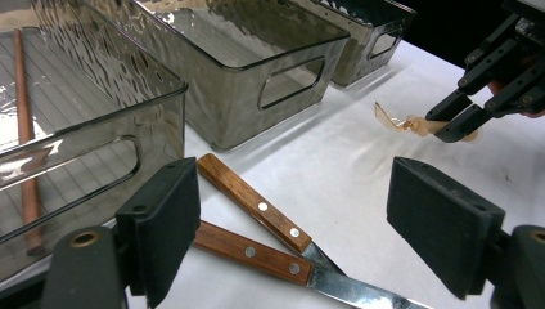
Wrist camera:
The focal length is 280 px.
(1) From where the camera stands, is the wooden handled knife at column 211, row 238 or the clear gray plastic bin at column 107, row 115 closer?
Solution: The clear gray plastic bin is nearer the lens.
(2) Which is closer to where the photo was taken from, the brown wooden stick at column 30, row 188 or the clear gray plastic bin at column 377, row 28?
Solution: The brown wooden stick, I think.
